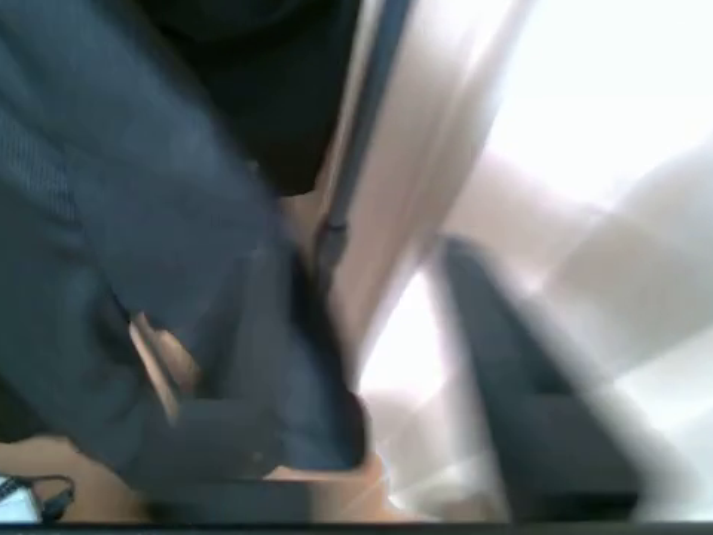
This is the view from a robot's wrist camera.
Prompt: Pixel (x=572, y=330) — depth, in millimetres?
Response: Around 483 millimetres.

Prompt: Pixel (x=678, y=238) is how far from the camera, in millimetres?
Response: 352 millimetres from the camera.

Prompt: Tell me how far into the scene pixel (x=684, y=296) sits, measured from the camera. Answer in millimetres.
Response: Somewhere near 366 millimetres.

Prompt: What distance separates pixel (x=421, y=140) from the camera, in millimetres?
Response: Close to 539 millimetres.

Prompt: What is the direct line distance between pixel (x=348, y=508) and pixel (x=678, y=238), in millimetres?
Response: approx 939 millimetres

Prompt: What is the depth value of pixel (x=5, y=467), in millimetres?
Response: Approximately 906 millimetres.

